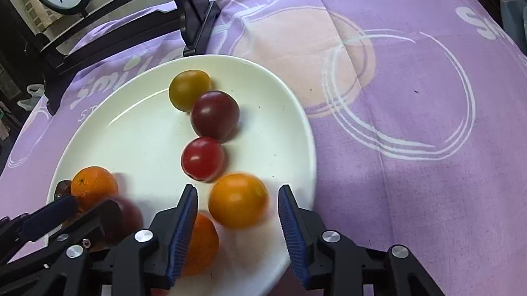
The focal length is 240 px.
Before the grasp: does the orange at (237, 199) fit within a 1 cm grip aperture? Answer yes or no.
no
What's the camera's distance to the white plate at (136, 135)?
about 23.5 cm
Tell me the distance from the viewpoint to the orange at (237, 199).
about 12.2 cm
